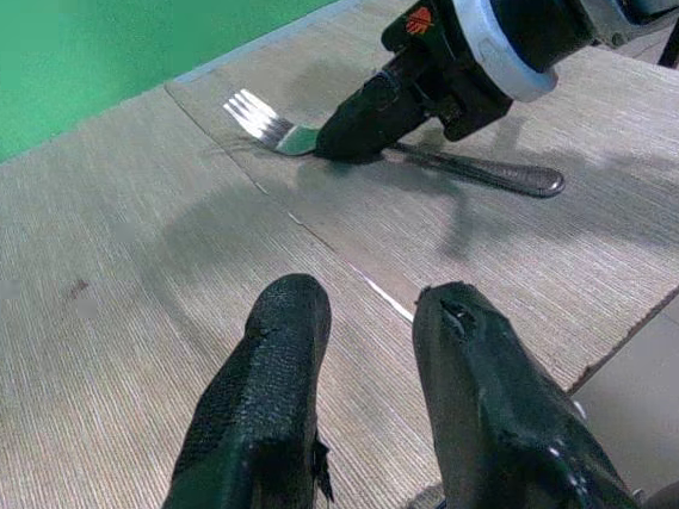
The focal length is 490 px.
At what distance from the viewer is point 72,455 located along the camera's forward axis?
18.6cm

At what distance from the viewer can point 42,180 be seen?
1.092ft

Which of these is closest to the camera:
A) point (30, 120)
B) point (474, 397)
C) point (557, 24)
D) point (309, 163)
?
point (474, 397)

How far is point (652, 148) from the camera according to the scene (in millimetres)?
257

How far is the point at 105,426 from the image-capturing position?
0.193 metres

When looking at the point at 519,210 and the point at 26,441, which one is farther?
the point at 519,210

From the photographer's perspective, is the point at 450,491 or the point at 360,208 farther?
the point at 360,208

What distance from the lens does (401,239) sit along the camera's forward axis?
23.9cm

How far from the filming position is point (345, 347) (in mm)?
200

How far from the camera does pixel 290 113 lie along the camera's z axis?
13.18 inches

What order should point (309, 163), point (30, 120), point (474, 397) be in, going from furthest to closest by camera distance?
point (30, 120), point (309, 163), point (474, 397)

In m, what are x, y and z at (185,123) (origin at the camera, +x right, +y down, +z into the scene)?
(-0.112, -0.095, 0.351)

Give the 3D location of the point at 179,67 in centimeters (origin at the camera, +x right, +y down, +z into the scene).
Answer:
(-13.4, -15.7, 40.6)

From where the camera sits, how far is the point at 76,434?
0.631 ft

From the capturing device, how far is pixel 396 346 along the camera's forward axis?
0.197 m

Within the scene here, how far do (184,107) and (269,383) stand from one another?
13.66 inches

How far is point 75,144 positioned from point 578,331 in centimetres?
35.4

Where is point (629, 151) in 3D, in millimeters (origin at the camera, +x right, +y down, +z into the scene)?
(153, -54, 258)

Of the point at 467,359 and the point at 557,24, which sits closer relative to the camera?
the point at 467,359

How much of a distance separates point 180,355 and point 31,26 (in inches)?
10.76

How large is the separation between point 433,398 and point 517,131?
0.236 meters

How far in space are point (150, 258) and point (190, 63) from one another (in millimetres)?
224

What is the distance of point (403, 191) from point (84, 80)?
27.0 cm
